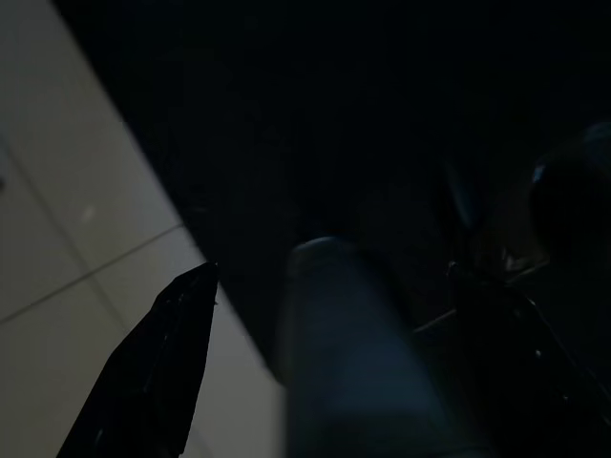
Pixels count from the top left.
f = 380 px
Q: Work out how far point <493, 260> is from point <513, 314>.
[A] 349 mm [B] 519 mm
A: A
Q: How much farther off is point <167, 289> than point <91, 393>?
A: 21 mm
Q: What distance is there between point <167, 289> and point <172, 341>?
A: 15 mm
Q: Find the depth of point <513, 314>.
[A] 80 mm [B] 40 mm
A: A
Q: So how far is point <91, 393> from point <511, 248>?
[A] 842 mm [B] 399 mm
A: B
